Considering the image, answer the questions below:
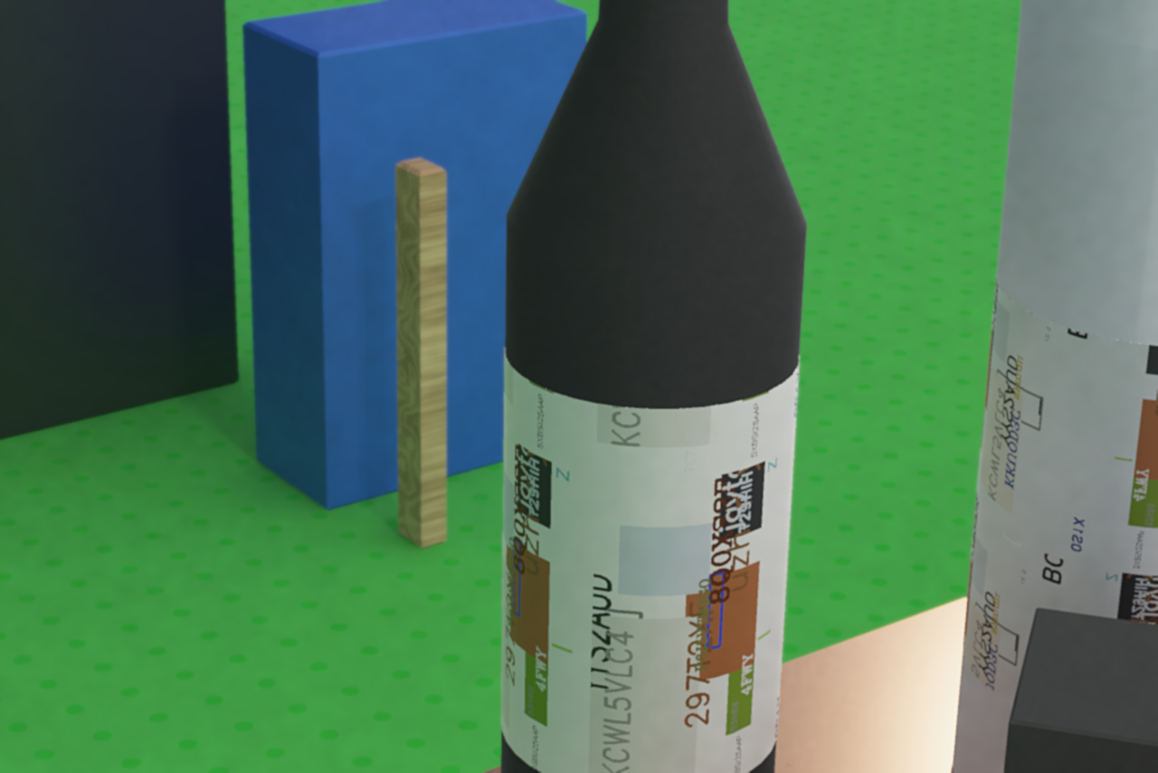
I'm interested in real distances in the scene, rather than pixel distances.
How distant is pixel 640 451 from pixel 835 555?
1.929 metres

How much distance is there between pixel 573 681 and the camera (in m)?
0.641

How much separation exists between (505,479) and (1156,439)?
17.0cm

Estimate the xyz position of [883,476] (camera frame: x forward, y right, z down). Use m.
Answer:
(2.697, 0.330, 0.098)

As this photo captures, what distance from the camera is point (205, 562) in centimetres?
247.4

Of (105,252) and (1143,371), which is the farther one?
(105,252)

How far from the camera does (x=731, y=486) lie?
62.1 centimetres

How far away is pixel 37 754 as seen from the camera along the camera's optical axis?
84.03 inches

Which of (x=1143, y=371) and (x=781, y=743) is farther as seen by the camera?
(x=781, y=743)

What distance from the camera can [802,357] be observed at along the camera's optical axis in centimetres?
300.8

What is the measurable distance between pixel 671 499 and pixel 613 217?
0.240ft

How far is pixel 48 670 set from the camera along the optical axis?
7.444 ft

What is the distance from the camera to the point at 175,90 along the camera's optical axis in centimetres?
272.1

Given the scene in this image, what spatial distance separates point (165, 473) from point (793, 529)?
67.5cm

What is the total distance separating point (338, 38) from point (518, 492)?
1.864 meters

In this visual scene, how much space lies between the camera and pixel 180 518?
2566mm

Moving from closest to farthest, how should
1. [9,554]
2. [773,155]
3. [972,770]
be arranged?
1. [773,155]
2. [972,770]
3. [9,554]

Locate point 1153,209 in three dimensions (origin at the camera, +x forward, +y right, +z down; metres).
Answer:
(0.626, 0.145, -0.045)

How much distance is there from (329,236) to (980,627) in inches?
71.53

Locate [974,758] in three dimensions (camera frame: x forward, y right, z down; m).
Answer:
(0.718, 0.114, 0.107)

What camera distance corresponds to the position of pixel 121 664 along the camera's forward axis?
2.281 metres

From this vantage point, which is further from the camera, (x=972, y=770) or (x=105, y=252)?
(x=105, y=252)

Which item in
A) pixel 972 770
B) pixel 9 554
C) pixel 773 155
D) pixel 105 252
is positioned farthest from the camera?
pixel 105 252
